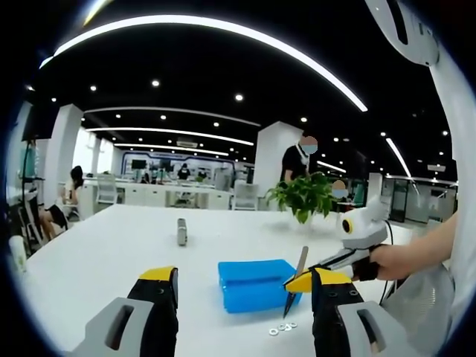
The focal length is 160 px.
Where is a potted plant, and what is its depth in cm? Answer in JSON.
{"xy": [306, 195], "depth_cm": 70.0}
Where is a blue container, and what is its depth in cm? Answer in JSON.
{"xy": [251, 286], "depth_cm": 31.3}
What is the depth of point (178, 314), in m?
0.193
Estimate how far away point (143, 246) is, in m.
0.406
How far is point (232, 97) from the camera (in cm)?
284.6
